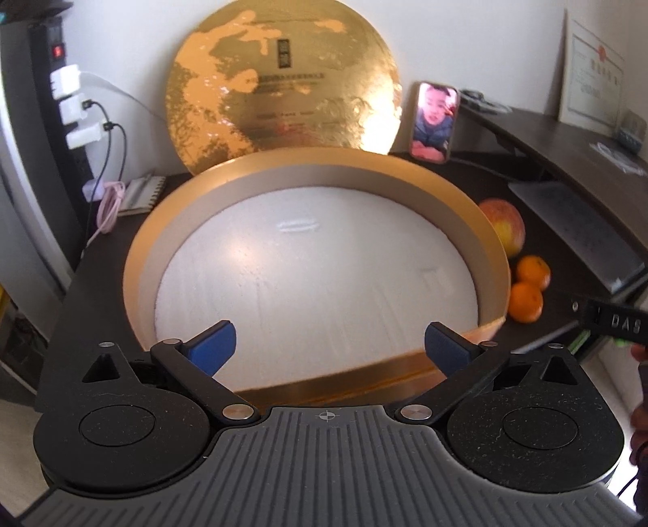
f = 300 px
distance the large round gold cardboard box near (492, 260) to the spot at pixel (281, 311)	8 in.
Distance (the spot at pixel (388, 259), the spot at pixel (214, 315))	8 in.
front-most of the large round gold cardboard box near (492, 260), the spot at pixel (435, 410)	The spot at pixel (435, 410).
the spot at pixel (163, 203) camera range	12 in.
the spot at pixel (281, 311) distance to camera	11 in.
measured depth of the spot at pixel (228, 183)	15 in.
